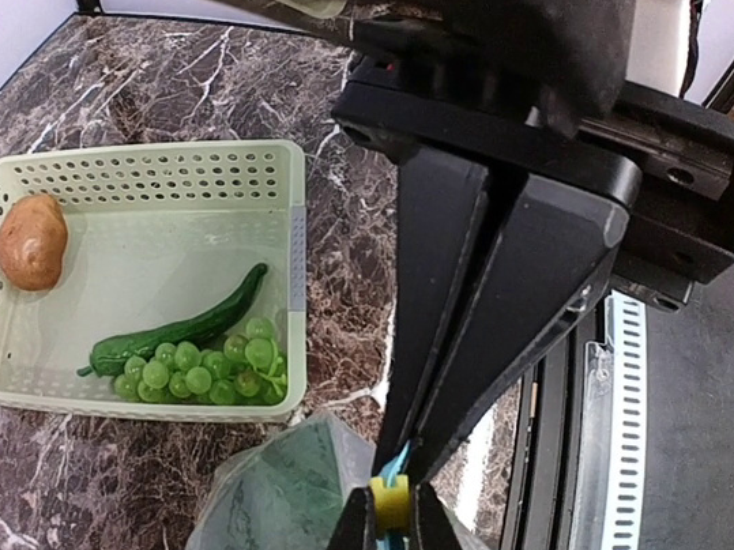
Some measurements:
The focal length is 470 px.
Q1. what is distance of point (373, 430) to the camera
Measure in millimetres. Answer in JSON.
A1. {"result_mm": 336}

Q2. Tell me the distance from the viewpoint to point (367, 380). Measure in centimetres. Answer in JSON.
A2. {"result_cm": 35.4}

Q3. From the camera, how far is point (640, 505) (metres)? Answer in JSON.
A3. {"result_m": 0.314}

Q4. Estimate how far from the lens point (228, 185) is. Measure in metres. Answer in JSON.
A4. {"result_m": 0.385}

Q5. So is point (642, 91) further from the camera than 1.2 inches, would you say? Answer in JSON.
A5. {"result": true}

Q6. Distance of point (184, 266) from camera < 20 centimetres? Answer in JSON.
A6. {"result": false}

